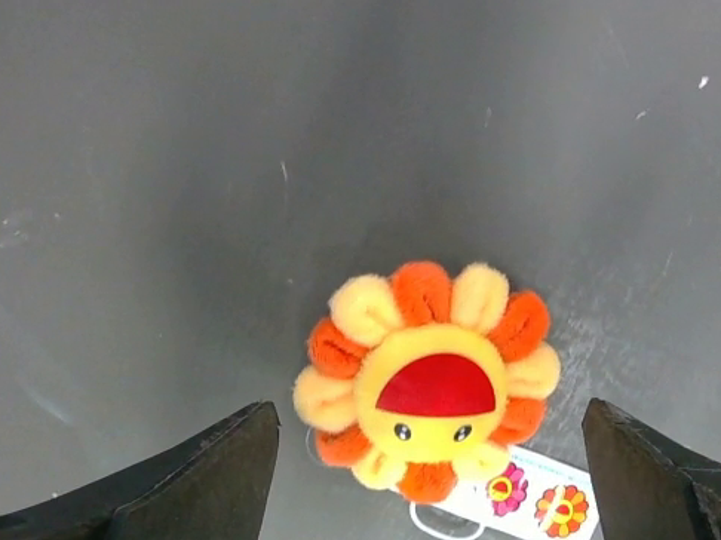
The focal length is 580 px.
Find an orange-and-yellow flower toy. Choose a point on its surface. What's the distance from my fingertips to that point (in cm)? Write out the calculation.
Where the fingertips would meet: pixel (428, 417), depth ≈ 14.9 cm
Orange-and-yellow flower toy: pixel (432, 374), depth ≈ 14.1 cm
Ahead = object depth - fingertip depth = 14.1 - 14.9 = -0.8 cm
Right of the fingertips ≈ 0.1 cm
Down from the fingertips ≈ -1.1 cm
Straight-line distance = √(ahead² + right² + down²) = √((-0.8)² + 0.1² + (-1.1)²) = 1.4 cm
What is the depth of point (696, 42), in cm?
14.8
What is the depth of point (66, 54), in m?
0.134
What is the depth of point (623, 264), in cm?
16.2
